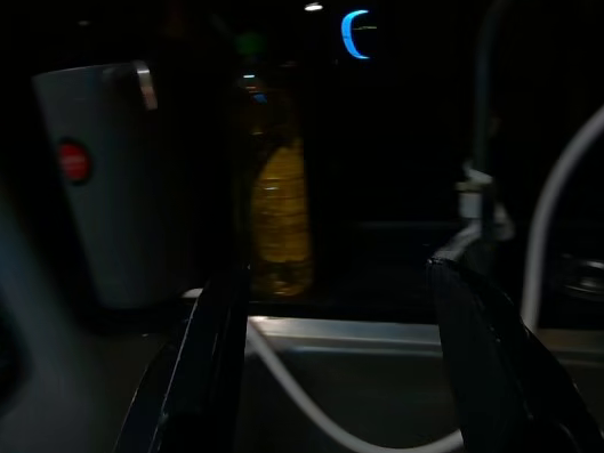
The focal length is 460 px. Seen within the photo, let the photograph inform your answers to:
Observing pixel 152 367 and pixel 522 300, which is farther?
pixel 522 300

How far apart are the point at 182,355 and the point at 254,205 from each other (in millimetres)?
409

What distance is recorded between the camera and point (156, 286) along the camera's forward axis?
45.6 centimetres

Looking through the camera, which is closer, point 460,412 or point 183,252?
point 460,412

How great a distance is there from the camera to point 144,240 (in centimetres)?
44.1

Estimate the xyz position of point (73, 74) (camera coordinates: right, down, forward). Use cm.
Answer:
(-19.9, -13.2, 39.4)

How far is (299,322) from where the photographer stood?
0.45m

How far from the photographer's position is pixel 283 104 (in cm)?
42.7

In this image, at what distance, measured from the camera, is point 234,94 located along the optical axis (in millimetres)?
433

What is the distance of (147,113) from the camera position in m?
0.42

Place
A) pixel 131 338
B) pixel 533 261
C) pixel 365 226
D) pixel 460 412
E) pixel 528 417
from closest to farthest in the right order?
pixel 528 417
pixel 460 412
pixel 533 261
pixel 131 338
pixel 365 226

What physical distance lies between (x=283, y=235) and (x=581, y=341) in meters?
0.28

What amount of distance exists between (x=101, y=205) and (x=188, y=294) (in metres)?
0.12

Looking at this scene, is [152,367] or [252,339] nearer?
[152,367]

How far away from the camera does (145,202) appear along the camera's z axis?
432mm

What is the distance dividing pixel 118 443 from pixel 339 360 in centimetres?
38.4

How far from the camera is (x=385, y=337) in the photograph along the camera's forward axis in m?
0.43

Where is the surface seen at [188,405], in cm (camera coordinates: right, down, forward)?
(-1.6, 2.5, 6.4)

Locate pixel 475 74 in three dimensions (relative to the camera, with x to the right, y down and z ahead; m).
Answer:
(0.145, -0.127, 0.378)

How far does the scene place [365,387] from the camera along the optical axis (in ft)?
1.41

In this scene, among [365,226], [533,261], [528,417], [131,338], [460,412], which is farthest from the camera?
[365,226]

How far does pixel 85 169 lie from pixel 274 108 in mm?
181

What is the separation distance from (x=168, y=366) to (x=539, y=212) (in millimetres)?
353
